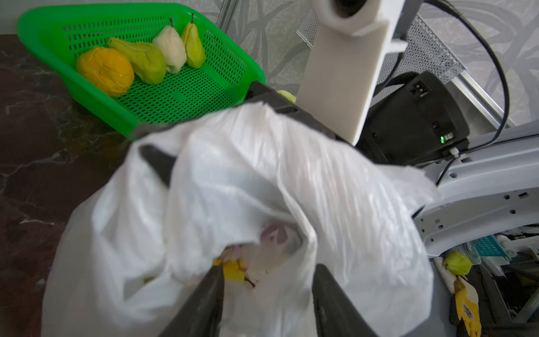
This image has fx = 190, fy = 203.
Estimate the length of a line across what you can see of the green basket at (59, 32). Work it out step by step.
Physical span ~ 38.4 cm
Opposite edges: (58, 72), (255, 62)
Apparent span = sqrt((255 - 58)**2 + (72 - 62)**2) = 197 px
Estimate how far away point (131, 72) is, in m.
0.323
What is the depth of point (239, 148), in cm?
7.2
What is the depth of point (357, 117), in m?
0.101
